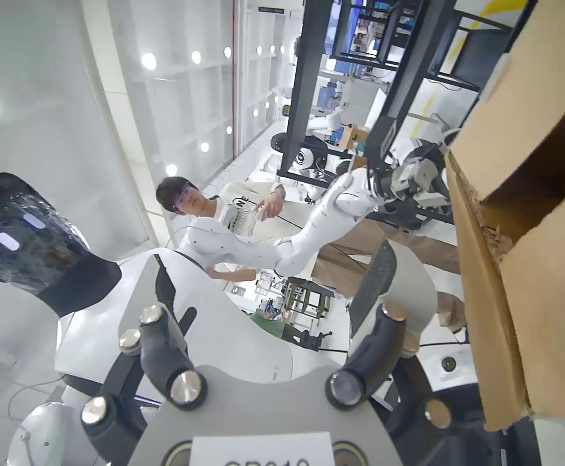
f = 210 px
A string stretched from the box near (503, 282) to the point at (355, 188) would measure 36 centimeters.
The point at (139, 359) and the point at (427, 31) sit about 88 centimeters from each other.
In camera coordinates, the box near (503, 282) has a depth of 15 centimeters.
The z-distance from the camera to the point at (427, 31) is 52 centimeters.
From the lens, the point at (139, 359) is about 7 centimeters away.
